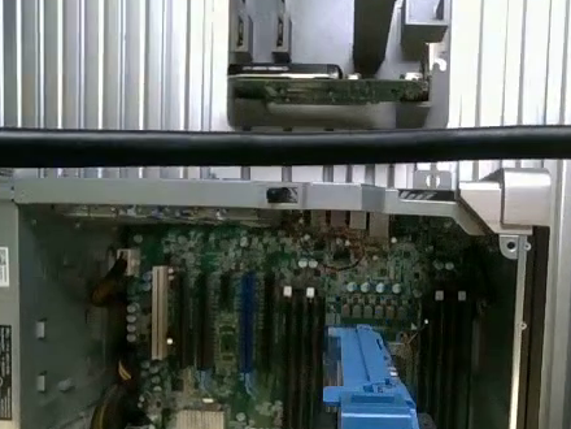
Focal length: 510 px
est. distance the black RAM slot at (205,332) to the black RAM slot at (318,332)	10.6 centimetres
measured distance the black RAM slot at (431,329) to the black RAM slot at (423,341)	1.3 centimetres
